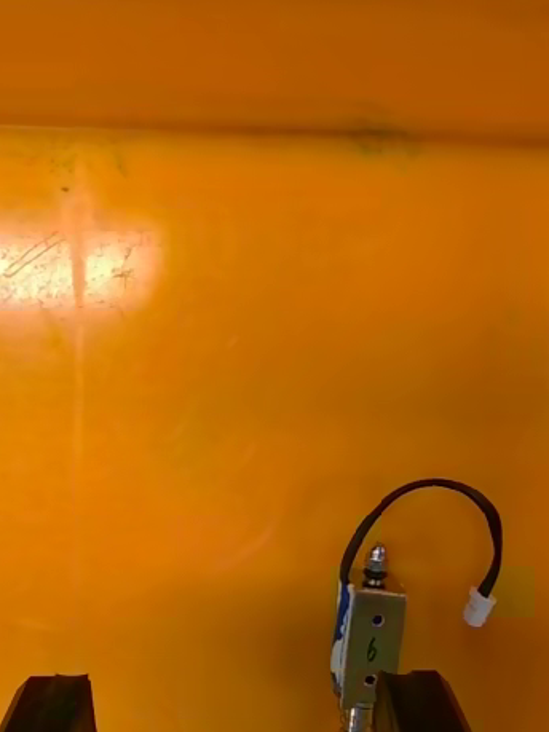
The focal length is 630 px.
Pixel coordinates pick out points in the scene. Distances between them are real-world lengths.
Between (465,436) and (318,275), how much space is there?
0.06 meters

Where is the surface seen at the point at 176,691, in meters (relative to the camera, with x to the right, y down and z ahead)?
(-0.026, 0.087, 0.161)

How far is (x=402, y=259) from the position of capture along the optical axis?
167mm

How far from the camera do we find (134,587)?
0.16 meters

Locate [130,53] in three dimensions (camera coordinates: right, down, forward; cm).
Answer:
(-2.9, -6.2, 12.6)

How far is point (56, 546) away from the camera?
15.8cm

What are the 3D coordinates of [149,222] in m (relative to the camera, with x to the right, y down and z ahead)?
(-0.032, -0.037, 0.161)

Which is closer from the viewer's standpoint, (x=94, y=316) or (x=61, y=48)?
(x=61, y=48)

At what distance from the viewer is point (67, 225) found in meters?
0.16

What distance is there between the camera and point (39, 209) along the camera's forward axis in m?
0.16

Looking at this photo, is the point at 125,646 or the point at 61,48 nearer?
the point at 61,48

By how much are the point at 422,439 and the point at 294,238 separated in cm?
6.2

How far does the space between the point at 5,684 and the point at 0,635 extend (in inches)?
0.53

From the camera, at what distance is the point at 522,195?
0.558ft

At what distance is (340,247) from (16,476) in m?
0.10

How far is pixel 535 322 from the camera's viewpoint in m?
0.17

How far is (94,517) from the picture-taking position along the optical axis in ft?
0.52

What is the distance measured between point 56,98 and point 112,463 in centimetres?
8.9

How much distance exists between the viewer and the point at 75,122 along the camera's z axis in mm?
157

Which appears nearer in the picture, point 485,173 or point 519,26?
point 519,26

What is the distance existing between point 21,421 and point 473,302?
0.399 feet
